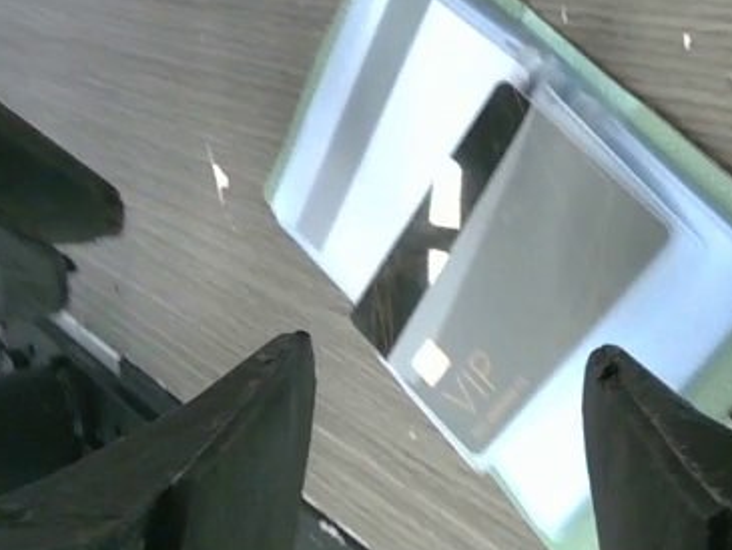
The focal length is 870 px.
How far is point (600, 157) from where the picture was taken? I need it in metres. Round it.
0.19
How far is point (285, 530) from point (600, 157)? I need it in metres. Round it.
0.11
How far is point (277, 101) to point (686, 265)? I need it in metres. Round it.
0.17
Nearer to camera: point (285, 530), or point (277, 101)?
point (285, 530)
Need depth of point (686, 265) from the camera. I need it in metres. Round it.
0.18
